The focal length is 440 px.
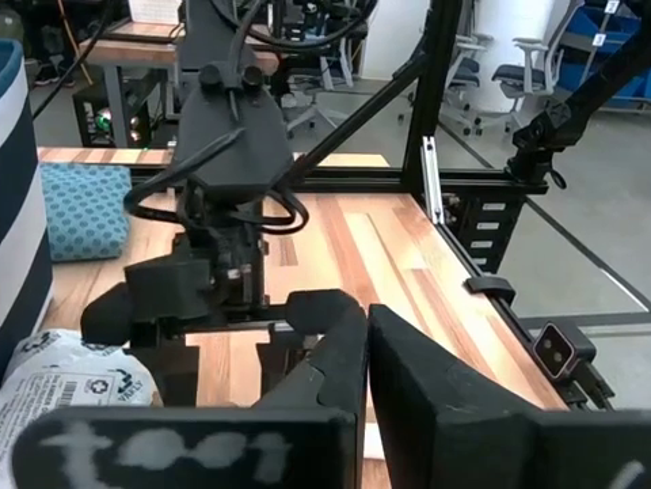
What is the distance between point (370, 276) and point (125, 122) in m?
1.965

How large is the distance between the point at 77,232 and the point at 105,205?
54mm

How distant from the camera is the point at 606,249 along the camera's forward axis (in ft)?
8.218

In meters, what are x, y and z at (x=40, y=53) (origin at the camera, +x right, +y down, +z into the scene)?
(-2.846, -1.900, 4.383)

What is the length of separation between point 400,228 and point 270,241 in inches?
8.26

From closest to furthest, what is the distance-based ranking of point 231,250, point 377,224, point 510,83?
point 231,250 → point 377,224 → point 510,83

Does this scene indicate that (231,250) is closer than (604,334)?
Yes

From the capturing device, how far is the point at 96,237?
0.549m

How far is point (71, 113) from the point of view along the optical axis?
3381 mm

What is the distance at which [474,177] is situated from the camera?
85.4cm

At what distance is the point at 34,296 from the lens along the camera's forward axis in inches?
16.14

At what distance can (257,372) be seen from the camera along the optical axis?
0.428 m

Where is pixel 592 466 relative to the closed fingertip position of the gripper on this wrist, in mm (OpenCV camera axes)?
(11, -2, -73)

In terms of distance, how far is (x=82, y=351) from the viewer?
1.191 feet

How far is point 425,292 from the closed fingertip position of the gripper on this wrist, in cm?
46.9

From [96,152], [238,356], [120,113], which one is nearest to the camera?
[238,356]

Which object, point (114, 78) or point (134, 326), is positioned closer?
point (134, 326)

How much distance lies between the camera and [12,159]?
320 mm

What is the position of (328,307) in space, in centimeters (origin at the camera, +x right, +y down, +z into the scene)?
(0.2, 4.0, 27.7)

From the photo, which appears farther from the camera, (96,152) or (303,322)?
(96,152)

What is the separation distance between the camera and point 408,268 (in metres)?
0.605

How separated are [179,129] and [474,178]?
2.336ft

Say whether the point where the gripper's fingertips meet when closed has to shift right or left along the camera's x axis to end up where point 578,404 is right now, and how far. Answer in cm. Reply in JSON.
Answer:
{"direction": "right", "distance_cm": 23.9}

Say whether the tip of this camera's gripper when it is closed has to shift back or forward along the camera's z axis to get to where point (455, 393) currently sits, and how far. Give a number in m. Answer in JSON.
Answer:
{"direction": "back", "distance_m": 0.047}

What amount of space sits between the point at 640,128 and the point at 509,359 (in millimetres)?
5747

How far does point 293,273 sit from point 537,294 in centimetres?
186.7

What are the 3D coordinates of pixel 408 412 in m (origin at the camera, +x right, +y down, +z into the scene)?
(0.013, 0.027, 0.069)
